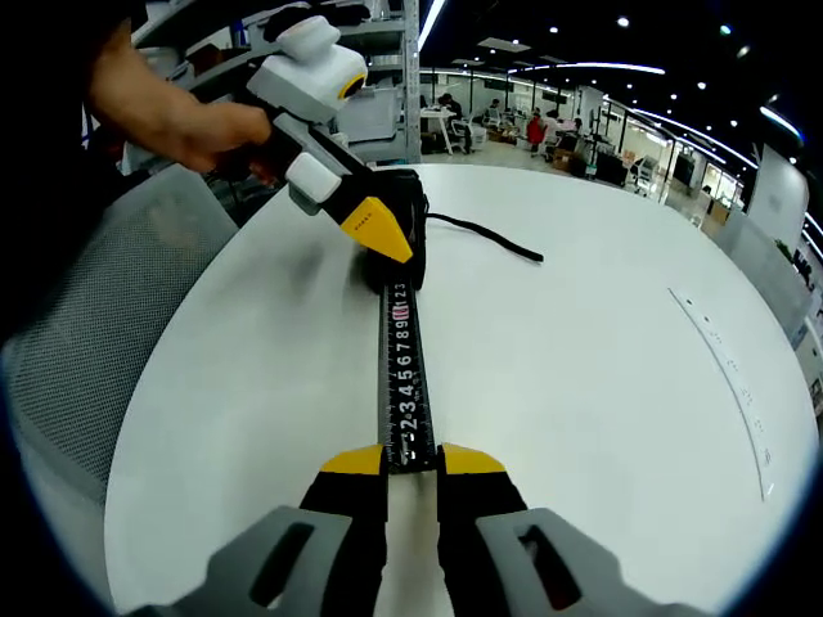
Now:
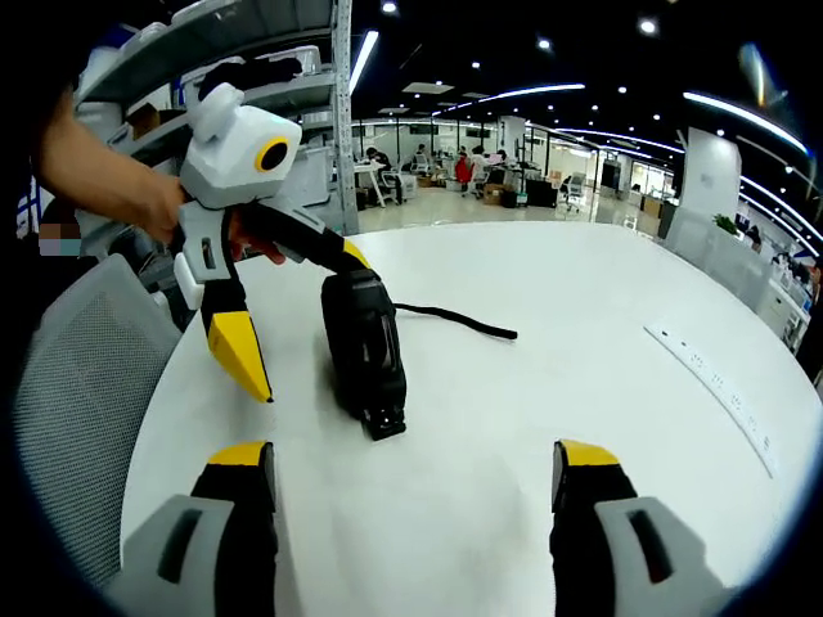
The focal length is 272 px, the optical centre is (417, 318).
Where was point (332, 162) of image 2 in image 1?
[400, 104]
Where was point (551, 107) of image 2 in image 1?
[629, 86]
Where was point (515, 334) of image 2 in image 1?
[540, 257]
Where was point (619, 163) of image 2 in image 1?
[693, 160]
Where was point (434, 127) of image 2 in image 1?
[509, 85]
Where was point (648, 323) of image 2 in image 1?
[675, 287]
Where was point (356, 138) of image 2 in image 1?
[428, 84]
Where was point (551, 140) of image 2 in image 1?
[628, 119]
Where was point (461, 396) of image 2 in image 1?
[476, 292]
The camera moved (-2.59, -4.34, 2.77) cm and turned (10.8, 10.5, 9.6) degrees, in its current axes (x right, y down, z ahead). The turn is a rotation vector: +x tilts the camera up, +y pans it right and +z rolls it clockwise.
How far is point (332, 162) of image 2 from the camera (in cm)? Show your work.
Same point in image 1: (400, 104)
Lens distortion: too large to triangulate
Depth by eye ≈ 105.0 cm
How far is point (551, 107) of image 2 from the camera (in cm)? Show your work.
Same point in image 1: (629, 86)
Lens distortion: too large to triangulate
Depth by eye ≈ 399.8 cm
